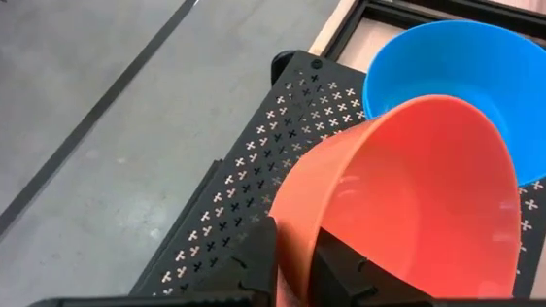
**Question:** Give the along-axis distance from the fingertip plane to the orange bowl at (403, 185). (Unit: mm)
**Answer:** Something like 42 millimeters.

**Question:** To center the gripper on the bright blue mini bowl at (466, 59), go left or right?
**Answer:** Right, that's it.

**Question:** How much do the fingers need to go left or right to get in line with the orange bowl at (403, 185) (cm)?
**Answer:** 5.7 centimeters right, approximately.

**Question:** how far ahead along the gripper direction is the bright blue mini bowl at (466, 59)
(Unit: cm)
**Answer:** The bright blue mini bowl at (466, 59): 13.7 centimeters.

